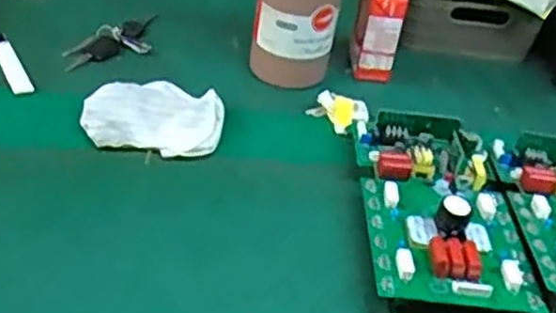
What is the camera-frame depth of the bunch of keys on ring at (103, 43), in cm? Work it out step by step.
Opposite edges: (66, 71), (156, 16)
True span across the line of sight ≈ 12.3 cm
Apparent span = √((156 − 66)² + (71 − 16)²) = 105 px
Focal length ≈ 740 px
Distance from the camera = focal length × true span ÷ apparent span = 740 × 12.3 ÷ 105 = 86.7 cm
